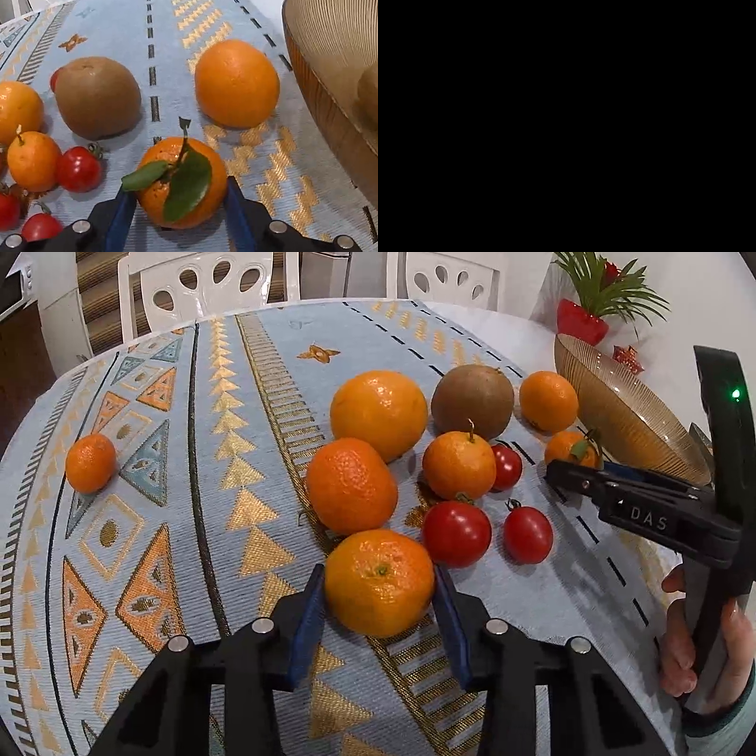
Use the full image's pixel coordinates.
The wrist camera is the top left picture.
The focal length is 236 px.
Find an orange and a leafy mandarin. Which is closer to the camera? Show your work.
Orange: pixel (236, 83), depth ~ 12.7 cm
Leafy mandarin: pixel (181, 182), depth ~ 10.0 cm
Compare the depths: 10.0 < 12.7
Closer: leafy mandarin
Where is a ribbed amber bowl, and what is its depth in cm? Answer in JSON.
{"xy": [330, 55], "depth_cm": 17.4}
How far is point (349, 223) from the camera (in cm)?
10.7
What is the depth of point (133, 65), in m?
0.219
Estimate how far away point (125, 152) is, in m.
0.158
